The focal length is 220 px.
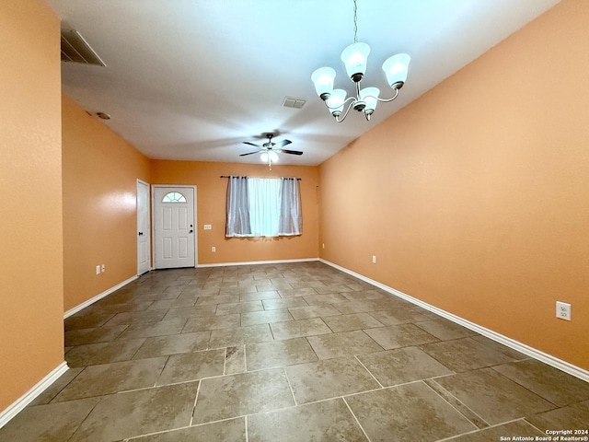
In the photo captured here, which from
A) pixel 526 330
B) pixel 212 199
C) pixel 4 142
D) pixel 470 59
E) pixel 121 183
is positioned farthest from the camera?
pixel 212 199

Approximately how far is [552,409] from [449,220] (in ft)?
5.31

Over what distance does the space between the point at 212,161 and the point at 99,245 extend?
3.02m

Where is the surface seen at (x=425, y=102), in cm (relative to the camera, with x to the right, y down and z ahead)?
(160, -144, 271)

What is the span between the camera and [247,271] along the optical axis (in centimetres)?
501

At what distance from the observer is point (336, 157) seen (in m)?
5.10

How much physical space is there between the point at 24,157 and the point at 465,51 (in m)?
3.51

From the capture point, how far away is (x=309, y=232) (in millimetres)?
6223

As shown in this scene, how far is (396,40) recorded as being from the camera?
189 centimetres

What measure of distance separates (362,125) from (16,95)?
12.1 feet

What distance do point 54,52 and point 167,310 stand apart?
8.62ft

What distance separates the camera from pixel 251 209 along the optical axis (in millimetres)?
5816

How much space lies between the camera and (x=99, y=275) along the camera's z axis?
3287 millimetres

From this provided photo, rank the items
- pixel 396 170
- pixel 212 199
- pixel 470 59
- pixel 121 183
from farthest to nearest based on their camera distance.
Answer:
1. pixel 212 199
2. pixel 121 183
3. pixel 396 170
4. pixel 470 59

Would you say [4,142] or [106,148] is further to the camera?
[106,148]

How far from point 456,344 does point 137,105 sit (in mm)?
4435

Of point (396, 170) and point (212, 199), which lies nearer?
point (396, 170)

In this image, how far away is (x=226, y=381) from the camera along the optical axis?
5.09 ft

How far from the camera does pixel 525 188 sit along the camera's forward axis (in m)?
1.80

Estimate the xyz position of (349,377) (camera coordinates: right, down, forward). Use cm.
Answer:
(39, 111, 158)

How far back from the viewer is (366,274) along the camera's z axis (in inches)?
157

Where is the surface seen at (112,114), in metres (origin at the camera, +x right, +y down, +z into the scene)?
(-2.56, -1.49, 3.12)

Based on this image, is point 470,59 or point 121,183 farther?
point 121,183
